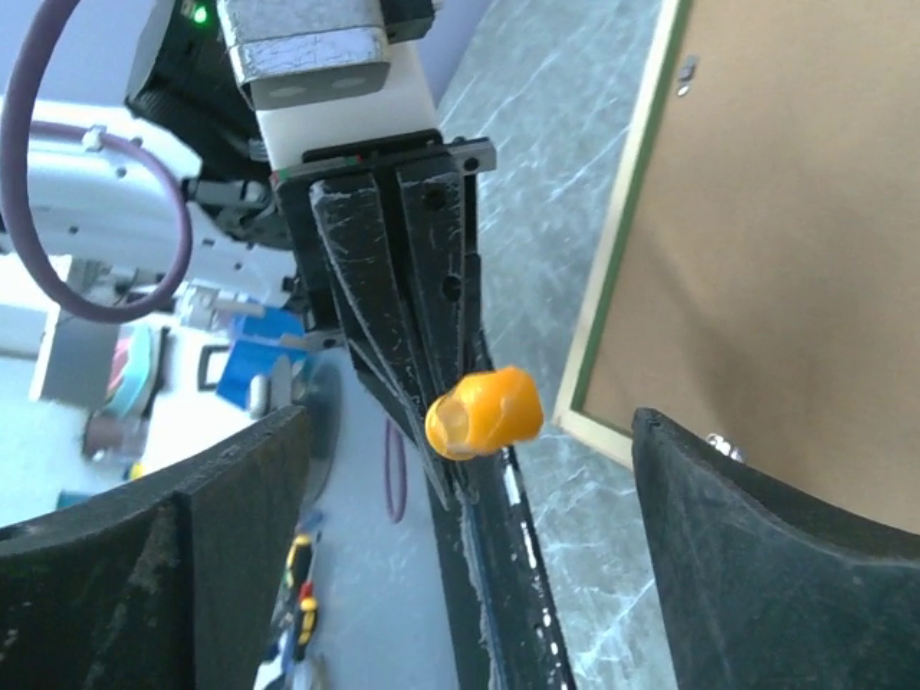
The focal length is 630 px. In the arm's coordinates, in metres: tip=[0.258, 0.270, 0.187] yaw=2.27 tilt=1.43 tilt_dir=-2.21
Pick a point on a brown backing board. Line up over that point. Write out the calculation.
Brown backing board: pixel (843, 316)
Where the gripper would land: (856, 491)
Error right in the picture ~ 0.012 m (as if seen from straight overhead; perspective puts the point's pixel left of the landing spot)
Error up in the picture ~ 0.066 m
Picture right, in the arm's axes = (cos(yaw), sin(yaw)) = (cos(2.27), sin(2.27)) = (-0.644, 0.765)
Picture up, in the arm's axes = (-sin(yaw), cos(yaw)) = (-0.765, -0.644)
Move = error right * picture right + error up * picture up = 0.012 * (-0.644, 0.765) + 0.066 * (-0.765, -0.644) = (-0.058, -0.033) m
New position = tip + move = (0.258, 0.270) + (-0.058, -0.033) = (0.200, 0.237) m
Distance to move = sqrt((-0.058)**2 + (-0.033)**2) = 0.067 m
Lined up before the move (within 0.02 m)? 0.067 >= 0.02, so no
